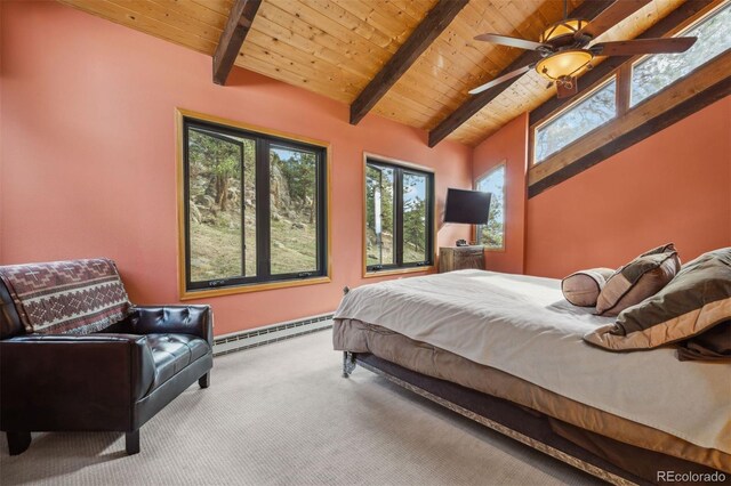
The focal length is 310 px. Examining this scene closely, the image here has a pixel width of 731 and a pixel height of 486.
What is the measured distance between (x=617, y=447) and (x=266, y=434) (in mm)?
1720

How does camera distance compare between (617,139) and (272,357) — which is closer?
(272,357)

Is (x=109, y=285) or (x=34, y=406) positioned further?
(x=109, y=285)

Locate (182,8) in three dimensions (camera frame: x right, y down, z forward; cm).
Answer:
(-151, -193, 251)

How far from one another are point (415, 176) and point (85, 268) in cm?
426

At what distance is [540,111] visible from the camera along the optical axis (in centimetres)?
491

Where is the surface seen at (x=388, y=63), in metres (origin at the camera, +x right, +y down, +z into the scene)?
(0.27, -2.10, 3.56)

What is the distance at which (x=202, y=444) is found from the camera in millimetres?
1704

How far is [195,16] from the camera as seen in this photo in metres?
2.60

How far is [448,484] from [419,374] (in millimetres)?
611

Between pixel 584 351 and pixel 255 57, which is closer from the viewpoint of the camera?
pixel 584 351

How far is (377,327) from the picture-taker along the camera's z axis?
7.13 ft

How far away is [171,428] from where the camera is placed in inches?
72.5

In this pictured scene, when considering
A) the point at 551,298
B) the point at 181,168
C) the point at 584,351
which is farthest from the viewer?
the point at 181,168

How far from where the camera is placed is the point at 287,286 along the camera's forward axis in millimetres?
3543

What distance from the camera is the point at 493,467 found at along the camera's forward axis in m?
1.53

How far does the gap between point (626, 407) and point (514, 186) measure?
4.54 metres

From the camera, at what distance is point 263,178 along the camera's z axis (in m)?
3.42

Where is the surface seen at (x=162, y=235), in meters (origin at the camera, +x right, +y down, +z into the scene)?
(-1.82, -0.07, 2.74)

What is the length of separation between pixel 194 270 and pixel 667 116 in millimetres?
5672

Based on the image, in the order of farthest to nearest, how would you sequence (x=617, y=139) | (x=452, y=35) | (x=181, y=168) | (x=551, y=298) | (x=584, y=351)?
(x=617, y=139) → (x=452, y=35) → (x=181, y=168) → (x=551, y=298) → (x=584, y=351)

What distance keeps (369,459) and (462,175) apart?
5.03 m

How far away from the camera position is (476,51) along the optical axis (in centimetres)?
372
